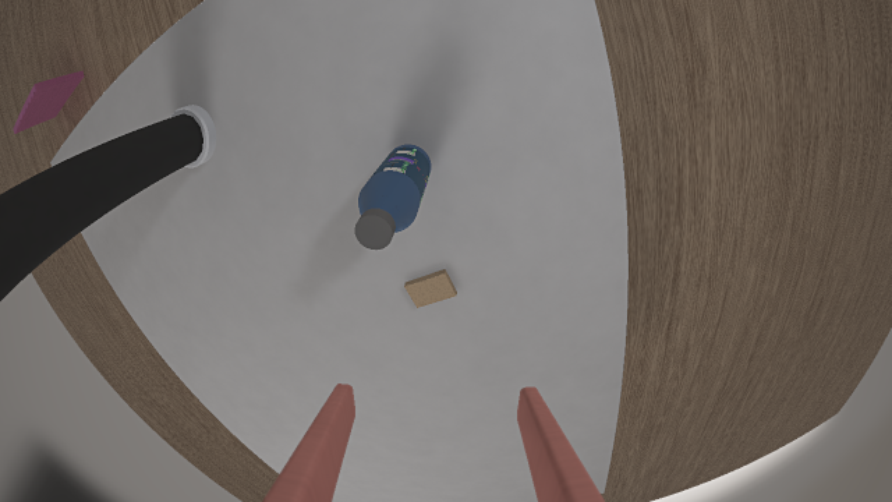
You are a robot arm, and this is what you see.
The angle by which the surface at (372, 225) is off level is 0 deg.
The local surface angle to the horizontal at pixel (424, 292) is 0 deg.
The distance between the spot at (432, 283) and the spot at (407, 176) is 207mm.
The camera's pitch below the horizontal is 60 deg.
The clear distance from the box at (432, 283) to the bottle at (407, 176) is 123mm.
